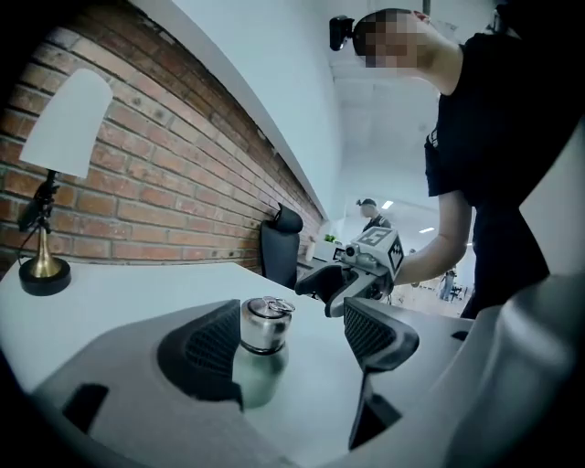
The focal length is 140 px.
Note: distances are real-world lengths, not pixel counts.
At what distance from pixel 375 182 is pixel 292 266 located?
8.215 ft

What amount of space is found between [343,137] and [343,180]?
2.708 feet

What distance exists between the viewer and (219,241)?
60.8 centimetres

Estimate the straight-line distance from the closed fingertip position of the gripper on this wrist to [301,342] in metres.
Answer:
0.256

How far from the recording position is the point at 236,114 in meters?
0.478

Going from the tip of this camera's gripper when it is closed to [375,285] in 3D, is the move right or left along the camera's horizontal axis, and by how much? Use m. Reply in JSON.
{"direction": "right", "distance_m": 0.113}

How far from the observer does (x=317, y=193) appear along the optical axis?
1.411 meters

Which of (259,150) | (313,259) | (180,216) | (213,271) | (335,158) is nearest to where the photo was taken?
(180,216)

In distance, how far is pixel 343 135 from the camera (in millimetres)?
2127

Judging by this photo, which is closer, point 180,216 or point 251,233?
point 180,216

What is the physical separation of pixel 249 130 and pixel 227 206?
1.331 feet

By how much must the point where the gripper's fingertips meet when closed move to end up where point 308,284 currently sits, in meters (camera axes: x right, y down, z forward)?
(0.015, 0.029, 0.107)

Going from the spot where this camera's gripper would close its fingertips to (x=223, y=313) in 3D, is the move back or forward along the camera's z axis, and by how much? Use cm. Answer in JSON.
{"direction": "back", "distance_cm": 4.3}

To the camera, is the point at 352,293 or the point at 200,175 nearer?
the point at 352,293

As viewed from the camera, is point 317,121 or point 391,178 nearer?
point 317,121

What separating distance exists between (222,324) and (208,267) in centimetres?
56.7

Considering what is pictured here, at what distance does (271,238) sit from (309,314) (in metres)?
0.517

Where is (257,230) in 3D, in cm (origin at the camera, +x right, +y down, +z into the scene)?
(-23.6, -2.4, 86.2)

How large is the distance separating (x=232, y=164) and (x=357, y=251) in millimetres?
624

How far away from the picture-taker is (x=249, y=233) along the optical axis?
0.803 meters

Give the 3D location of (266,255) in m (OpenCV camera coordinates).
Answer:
(-0.160, 0.121, 0.780)

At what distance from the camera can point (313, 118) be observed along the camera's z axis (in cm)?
89.0

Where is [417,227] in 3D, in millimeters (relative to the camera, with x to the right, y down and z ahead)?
(3263, -198, 2939)

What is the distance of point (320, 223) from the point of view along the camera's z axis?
253.1 cm

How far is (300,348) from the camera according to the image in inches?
9.84

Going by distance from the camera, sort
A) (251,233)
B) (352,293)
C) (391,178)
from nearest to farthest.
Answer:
1. (352,293)
2. (251,233)
3. (391,178)

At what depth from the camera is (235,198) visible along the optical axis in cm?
63.8
